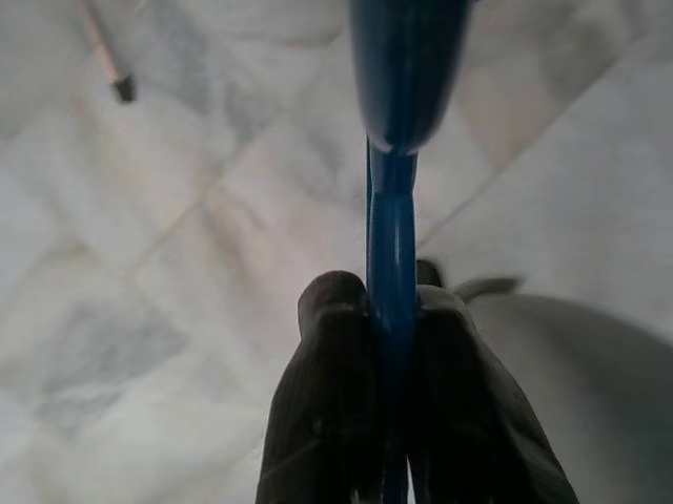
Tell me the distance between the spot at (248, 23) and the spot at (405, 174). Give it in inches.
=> 26.4 inches
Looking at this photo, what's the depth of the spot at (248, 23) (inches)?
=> 25.2 inches
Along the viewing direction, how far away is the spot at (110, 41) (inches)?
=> 25.3 inches
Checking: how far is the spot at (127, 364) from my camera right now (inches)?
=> 25.4 inches
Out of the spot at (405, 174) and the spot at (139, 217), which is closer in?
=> the spot at (405, 174)
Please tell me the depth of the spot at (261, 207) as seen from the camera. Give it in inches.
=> 25.1 inches
